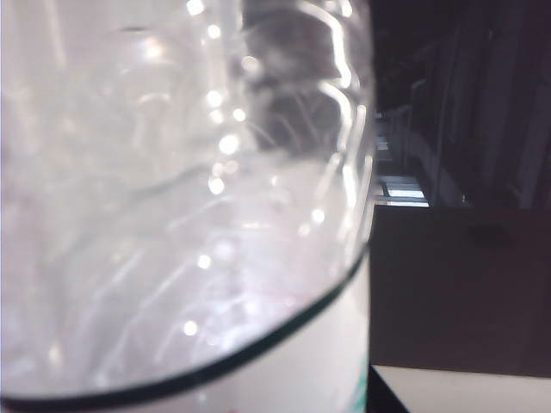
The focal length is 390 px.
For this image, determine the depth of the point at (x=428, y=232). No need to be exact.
Around 0.52 meters.
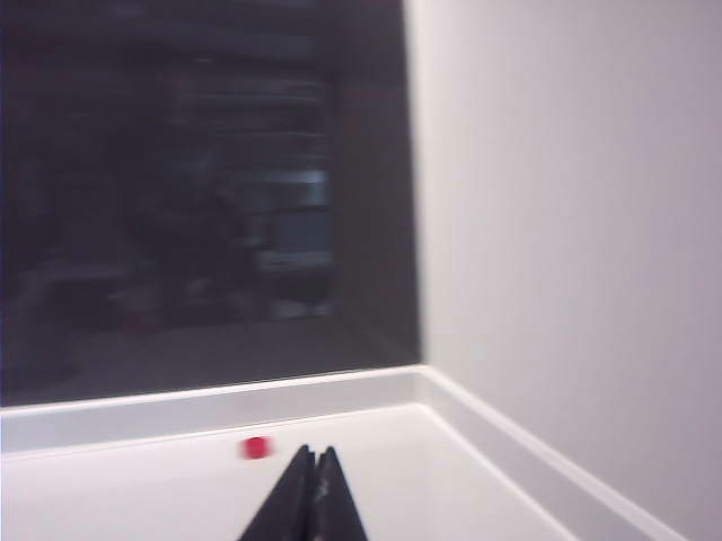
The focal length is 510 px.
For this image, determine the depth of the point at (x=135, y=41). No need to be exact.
Around 0.60 meters.
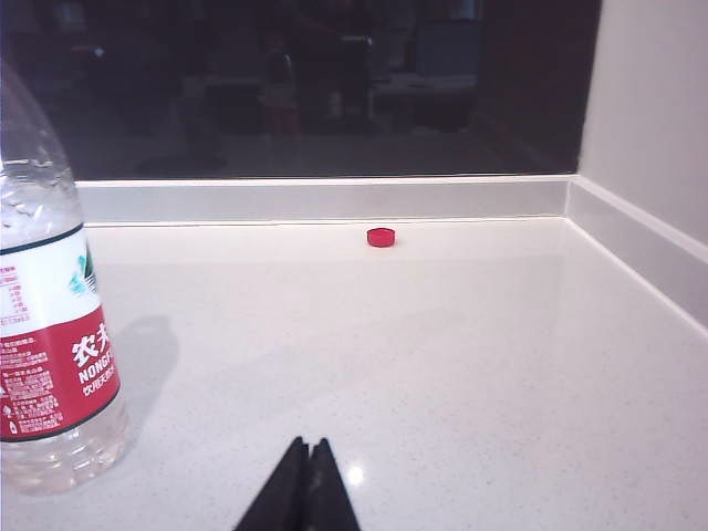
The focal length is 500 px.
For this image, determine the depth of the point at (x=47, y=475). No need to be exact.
Around 0.24 meters.
